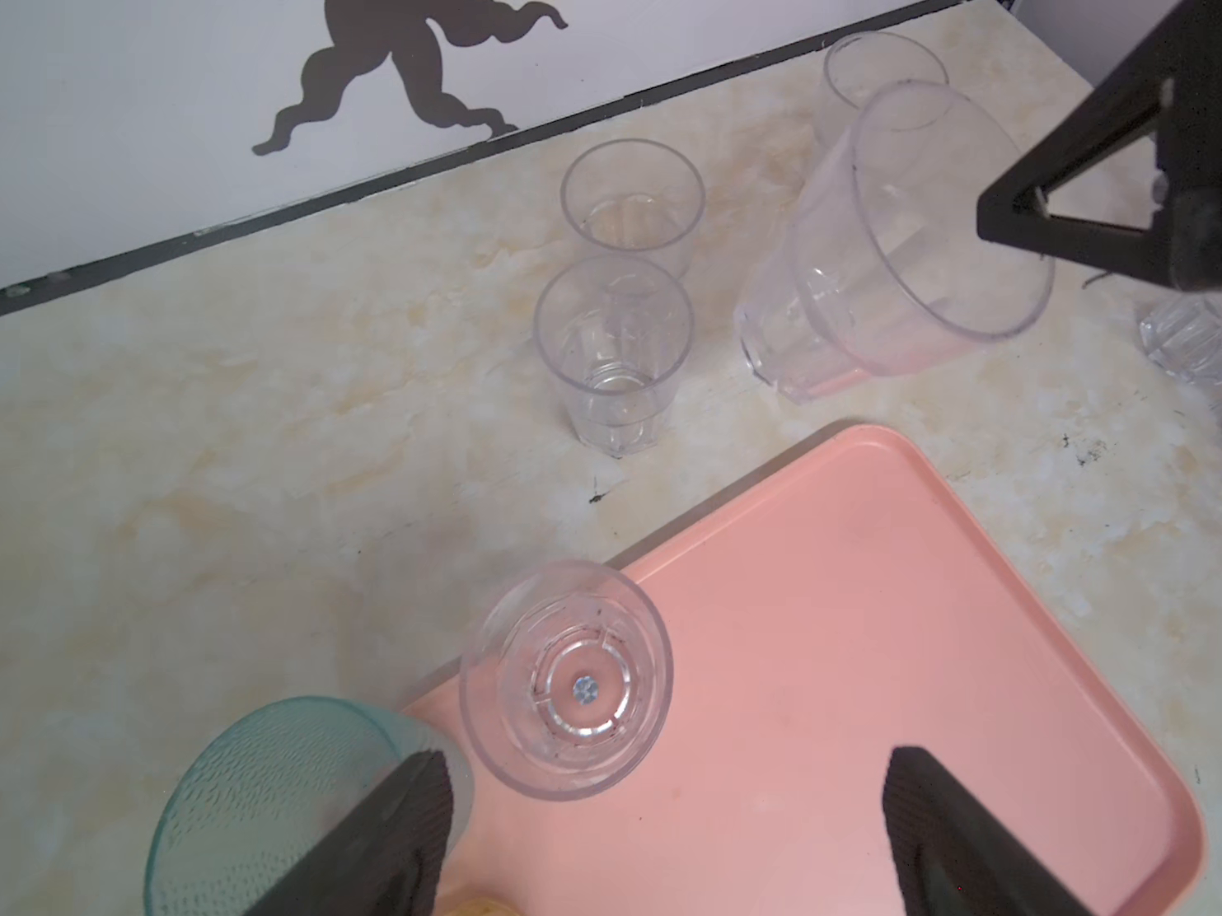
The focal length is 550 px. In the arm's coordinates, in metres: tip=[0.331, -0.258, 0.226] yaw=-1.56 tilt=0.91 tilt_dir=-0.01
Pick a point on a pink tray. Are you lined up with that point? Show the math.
Pink tray: pixel (859, 629)
Going straight down, the gripper lands at: (648, 763)
Offset right in the picture ~ 0.120 m
Offset up in the picture ~ 0.064 m
Picture right, in the arm's axes = (cos(yaw), sin(yaw)) = (cos(-1.56), sin(-1.56)) = (0.011, -1.000)
Picture up, in the arm's axes = (-sin(yaw), cos(yaw)) = (1.000, 0.011)
Move = offset right * picture right + offset up * picture up = 0.120 * (0.011, -1.000) + 0.064 * (1.000, 0.011) = (0.065, -0.119) m
New position = tip + move = (0.331, -0.258) + (0.065, -0.119) = (0.396, -0.377) m
Distance to move = sqrt(0.065**2 + (-0.119)**2) = 0.136 m
Lined up (within 0.02 m)? 0.136 >= 0.02, so no
